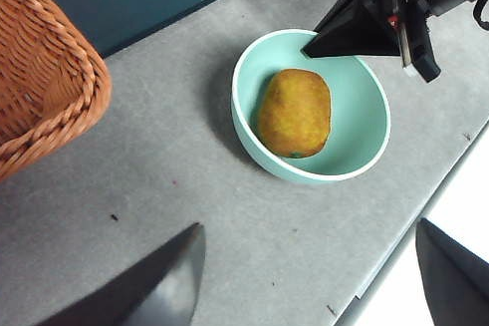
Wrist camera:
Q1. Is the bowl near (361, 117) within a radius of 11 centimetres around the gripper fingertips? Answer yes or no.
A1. No

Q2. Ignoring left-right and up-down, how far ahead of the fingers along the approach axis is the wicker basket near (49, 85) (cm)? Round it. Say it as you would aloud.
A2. Sixteen centimetres

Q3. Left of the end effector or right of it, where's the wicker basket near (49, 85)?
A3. Left

